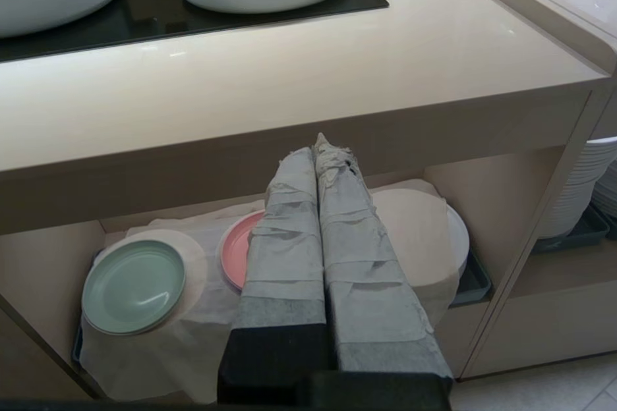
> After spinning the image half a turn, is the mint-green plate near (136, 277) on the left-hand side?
no
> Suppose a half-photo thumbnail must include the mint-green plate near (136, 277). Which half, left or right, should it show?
left
